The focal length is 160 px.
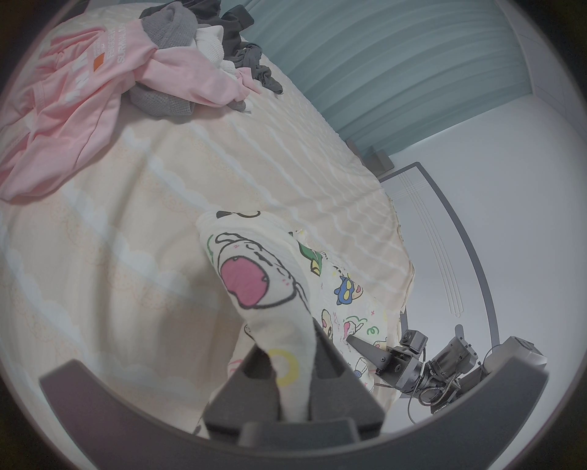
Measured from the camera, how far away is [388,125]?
1108mm

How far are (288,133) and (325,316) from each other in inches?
15.13

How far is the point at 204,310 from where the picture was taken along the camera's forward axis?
0.109 m

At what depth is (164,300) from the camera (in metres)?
0.090

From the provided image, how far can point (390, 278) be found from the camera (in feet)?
1.439

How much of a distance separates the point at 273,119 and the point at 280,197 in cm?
23.3

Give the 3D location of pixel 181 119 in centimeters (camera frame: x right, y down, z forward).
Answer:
(-13.6, -14.1, 14.2)

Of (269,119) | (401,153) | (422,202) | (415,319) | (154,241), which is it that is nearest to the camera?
(154,241)

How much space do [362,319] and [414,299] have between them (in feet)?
2.342

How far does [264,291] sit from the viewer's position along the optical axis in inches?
2.44

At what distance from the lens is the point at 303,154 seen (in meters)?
0.359

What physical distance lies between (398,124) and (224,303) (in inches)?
67.79

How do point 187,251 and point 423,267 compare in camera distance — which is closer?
point 187,251

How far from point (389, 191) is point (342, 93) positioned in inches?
33.26

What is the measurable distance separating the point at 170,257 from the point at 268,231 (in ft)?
0.282

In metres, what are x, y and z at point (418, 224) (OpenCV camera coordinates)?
(0.767, -0.061, 0.807)

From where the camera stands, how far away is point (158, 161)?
0.115 metres

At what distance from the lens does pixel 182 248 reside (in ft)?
0.375

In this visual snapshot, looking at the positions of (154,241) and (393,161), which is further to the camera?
(393,161)

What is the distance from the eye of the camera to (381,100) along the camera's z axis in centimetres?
91.3

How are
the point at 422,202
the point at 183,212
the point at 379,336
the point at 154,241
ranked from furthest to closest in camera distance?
1. the point at 422,202
2. the point at 379,336
3. the point at 183,212
4. the point at 154,241

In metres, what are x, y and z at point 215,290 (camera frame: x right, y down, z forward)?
(-0.065, 0.047, 0.120)

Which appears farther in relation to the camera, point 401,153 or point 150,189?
point 401,153
